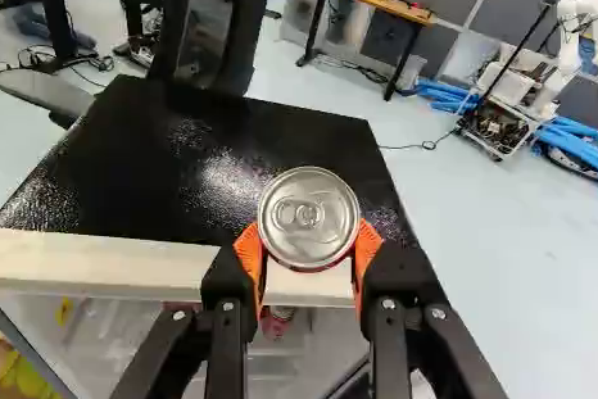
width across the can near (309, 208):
5.9 cm.
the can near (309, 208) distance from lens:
18.2 cm.
